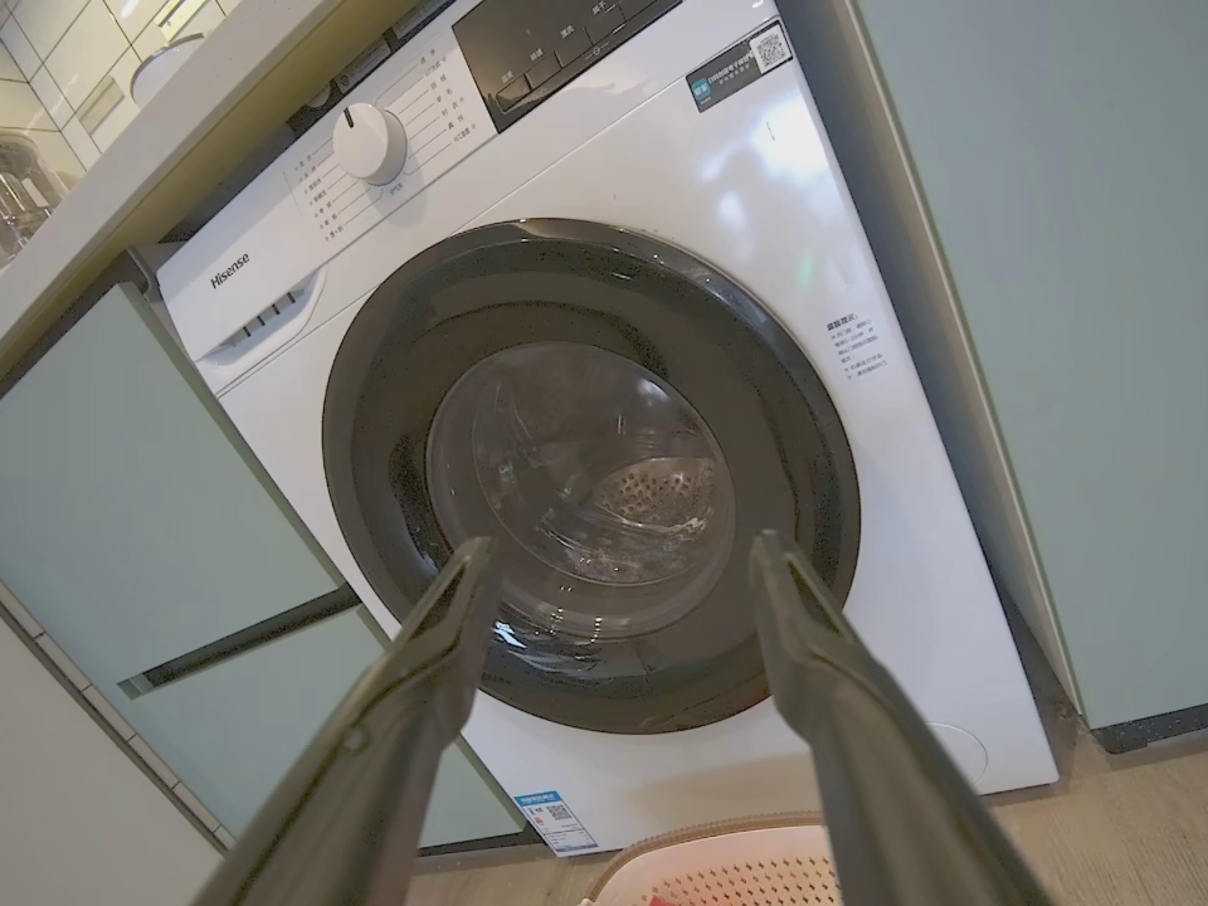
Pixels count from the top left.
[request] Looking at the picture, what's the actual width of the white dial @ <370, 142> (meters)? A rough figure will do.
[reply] Roughly 0.06 m
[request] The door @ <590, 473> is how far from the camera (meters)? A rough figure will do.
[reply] Roughly 0.58 m
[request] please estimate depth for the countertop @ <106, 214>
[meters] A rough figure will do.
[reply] Roughly 0.52 m
